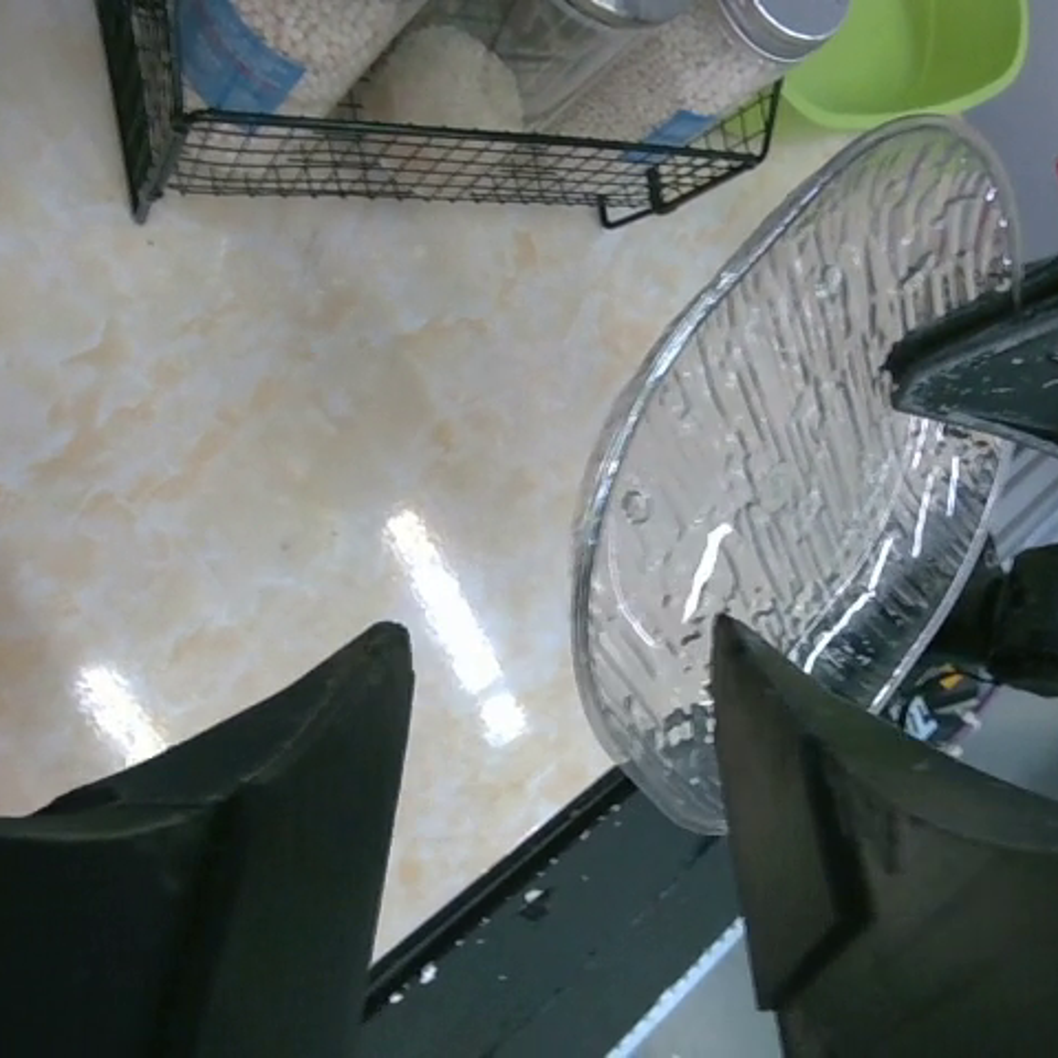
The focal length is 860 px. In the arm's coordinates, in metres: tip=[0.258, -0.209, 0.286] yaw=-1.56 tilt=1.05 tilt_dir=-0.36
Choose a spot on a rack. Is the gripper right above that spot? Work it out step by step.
Rack: pixel (203, 148)
Going straight down, the gripper lands at: (241, 613)
Gap right in the image ≈ -0.031 m
Gap up in the image ≈ 0.173 m
Image right, in the arm's axes = (cos(yaw), sin(yaw)) = (cos(-1.56), sin(-1.56)) = (0.011, -1.000)
Image up, in the arm's axes = (-sin(yaw), cos(yaw)) = (1.000, 0.011)
Move = gap right · image right + gap up · image up = -0.031 · (0.011, -1.000) + 0.173 · (1.000, 0.011) = (0.173, 0.033) m
New position = tip + move = (0.258, -0.209) + (0.173, 0.033) = (0.431, -0.176) m
Length of the move = √(0.173² + 0.033²) = 0.176 m
Lined up (within 0.02 m)? 0.176 ≥ 0.02, so no
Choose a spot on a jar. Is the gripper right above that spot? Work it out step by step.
Jar: pixel (699, 67)
Going straight down, the gripper lands at: (241, 613)
Gap right in the image ≈ 0.134 m
Gap up in the image ≈ 0.211 m
Image right, in the arm's axes = (cos(yaw), sin(yaw)) = (cos(-1.56), sin(-1.56)) = (0.011, -1.000)
Image up, in the arm's axes = (-sin(yaw), cos(yaw)) = (1.000, 0.011)
Move = gap right · image right + gap up · image up = 0.134 · (0.011, -1.000) + 0.211 · (1.000, 0.011) = (0.212, -0.132) m
New position = tip + move = (0.258, -0.209) + (0.212, -0.132) = (0.470, -0.341) m
Length of the move = √(0.212² + (-0.132)²) = 0.250 m
Lined up (within 0.02 m)? 0.250 ≥ 0.02, so no
